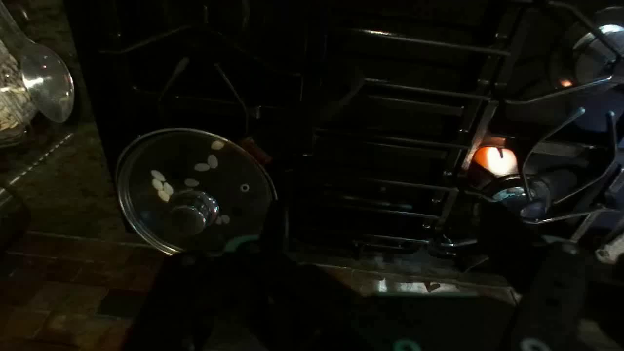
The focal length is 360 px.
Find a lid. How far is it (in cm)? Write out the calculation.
Pixel: (219, 187)
Edges: (117, 194), (272, 186)
Size in the image = sqrt((272 - 117)^2 + (194 - 186)^2) = 155 px
Real size ≈ 19.5 cm
Distance from the camera = focal length * real size / size in the image = 360 * 19.5 / 155 = 45.3 cm
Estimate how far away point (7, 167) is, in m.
0.571
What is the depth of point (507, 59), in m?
0.389
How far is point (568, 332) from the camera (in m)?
0.073
